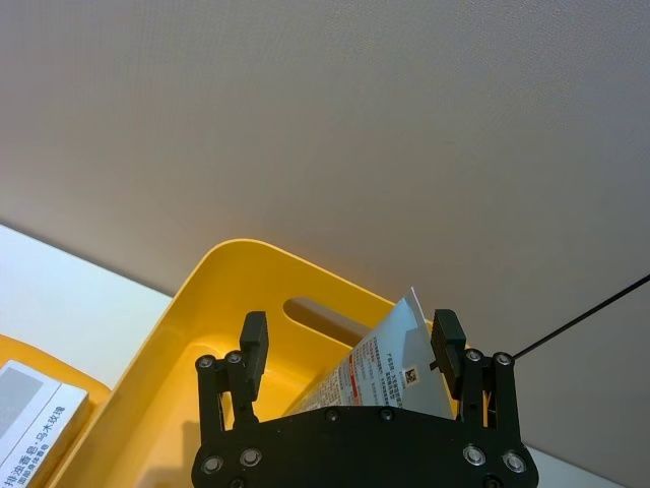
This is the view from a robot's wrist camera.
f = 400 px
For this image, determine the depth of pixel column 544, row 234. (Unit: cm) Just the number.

22.7

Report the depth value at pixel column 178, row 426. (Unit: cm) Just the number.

27.4

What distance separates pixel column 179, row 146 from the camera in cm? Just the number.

23.7

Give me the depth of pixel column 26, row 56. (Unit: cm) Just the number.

21.6

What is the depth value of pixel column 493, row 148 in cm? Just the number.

20.0

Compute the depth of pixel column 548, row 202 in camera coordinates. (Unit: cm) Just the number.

21.3

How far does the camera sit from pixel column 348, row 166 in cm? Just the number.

22.3

